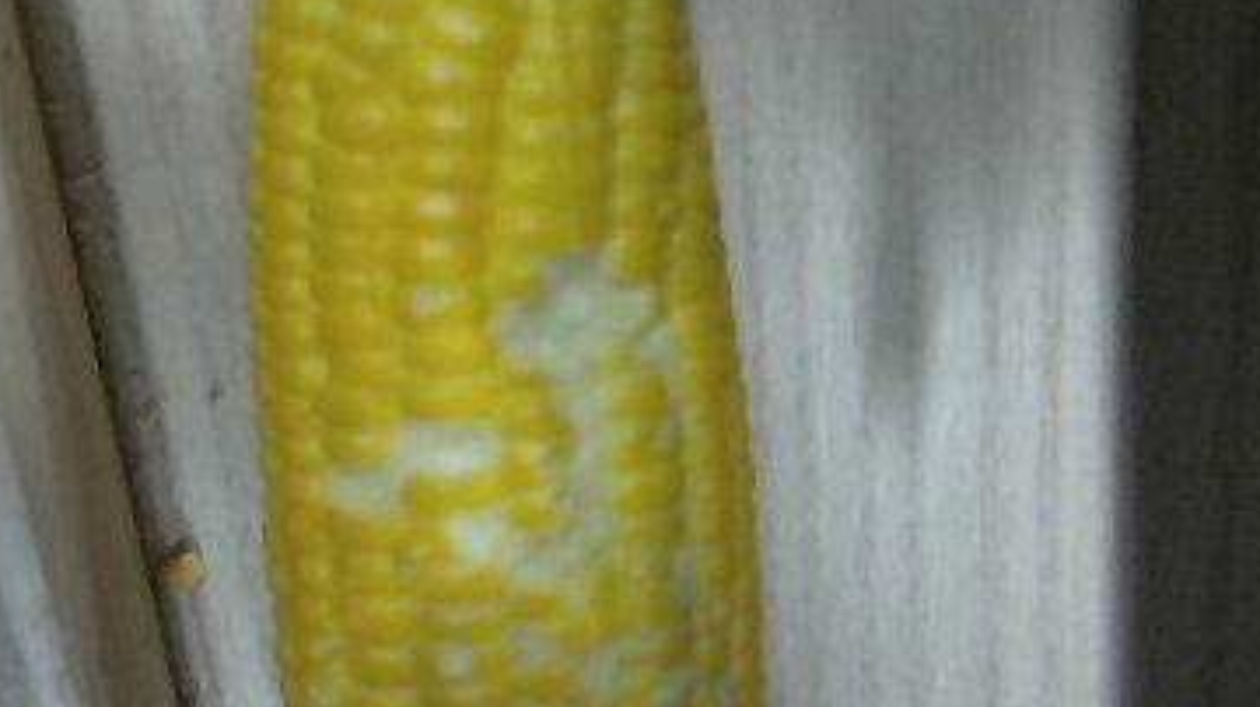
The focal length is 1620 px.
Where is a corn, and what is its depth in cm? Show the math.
Pixel: (509, 460)
Edges: (252, 266), (716, 233)
Apparent size = sqrt((716 - 252)^2 + (266 - 233)^2) = 465 px
True size ≈ 3.5 cm
Distance from the camera = focal length * true size / apparent size = 1620 * 3.5 / 465 = 12.2 cm
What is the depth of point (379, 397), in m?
0.114
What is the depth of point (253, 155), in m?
0.122
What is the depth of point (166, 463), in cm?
20.7
